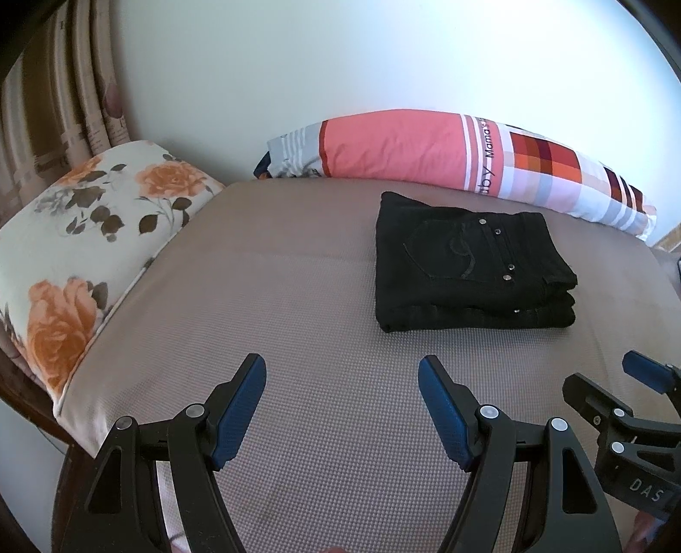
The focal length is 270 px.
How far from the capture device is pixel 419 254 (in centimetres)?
31.0

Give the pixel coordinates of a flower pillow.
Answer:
[90,236]

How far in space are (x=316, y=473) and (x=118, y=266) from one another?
428mm

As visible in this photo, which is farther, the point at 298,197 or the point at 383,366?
the point at 298,197

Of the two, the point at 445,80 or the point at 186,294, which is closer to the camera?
the point at 186,294

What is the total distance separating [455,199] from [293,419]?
44.9 centimetres

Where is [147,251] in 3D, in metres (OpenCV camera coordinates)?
(-0.349, -0.049, 0.386)

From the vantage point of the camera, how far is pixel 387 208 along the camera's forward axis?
14.27 inches

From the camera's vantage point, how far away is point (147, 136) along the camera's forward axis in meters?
0.630

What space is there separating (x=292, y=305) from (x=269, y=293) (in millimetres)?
37

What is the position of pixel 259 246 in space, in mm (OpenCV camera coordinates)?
(-123, -46, 388)

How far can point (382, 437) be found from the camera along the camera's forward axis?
0.609 ft

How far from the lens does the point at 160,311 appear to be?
0.306m

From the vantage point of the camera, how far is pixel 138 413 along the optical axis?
19.8cm

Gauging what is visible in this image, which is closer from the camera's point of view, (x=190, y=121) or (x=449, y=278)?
(x=449, y=278)

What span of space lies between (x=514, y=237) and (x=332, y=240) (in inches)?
10.16

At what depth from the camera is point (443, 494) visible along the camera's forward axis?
141mm

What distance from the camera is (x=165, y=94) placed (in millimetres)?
522
